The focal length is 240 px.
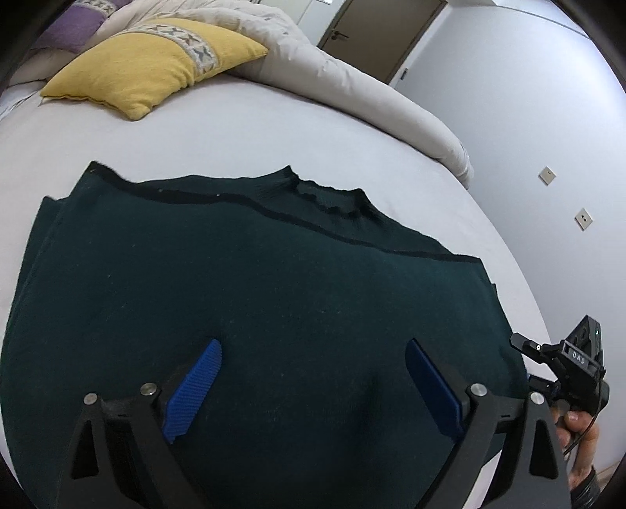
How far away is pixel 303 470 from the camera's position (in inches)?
3.56

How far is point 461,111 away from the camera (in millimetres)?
1212

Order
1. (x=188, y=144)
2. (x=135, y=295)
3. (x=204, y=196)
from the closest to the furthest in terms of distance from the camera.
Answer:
(x=135, y=295)
(x=204, y=196)
(x=188, y=144)

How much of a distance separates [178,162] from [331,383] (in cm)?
24.1

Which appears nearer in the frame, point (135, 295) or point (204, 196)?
point (135, 295)

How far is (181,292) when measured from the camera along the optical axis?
121 mm

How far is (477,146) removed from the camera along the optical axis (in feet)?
3.73

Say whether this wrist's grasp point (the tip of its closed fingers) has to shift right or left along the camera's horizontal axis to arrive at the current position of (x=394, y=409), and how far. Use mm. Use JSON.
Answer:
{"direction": "right", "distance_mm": 52}

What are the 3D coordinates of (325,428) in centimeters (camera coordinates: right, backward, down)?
(0.7, -10.7, 8.5)

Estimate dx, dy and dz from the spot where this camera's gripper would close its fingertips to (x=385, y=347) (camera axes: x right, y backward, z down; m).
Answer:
(0.050, -0.022, 0.018)

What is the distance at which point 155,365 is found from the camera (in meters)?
0.09

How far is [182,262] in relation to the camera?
0.430 ft

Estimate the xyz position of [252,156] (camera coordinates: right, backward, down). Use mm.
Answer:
(-71, -254, -134)

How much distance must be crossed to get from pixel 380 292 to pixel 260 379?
114mm

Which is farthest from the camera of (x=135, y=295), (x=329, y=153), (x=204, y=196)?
(x=329, y=153)

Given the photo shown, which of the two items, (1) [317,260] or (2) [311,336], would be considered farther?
(1) [317,260]

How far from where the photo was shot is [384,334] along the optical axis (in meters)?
0.16

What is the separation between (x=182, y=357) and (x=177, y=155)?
0.693ft

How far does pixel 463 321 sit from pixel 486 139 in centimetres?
157.3

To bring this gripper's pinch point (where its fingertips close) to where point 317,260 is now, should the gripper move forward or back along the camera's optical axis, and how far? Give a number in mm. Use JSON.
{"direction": "forward", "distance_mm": 46}

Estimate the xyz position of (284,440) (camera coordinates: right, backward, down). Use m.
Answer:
(-0.014, -0.097, 0.085)

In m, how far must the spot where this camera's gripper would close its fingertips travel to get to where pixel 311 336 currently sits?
0.009

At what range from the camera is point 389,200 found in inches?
12.70

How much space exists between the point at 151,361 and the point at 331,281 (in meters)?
0.13

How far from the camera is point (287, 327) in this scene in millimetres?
136

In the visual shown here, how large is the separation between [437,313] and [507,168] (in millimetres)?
1440

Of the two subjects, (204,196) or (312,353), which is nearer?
(312,353)
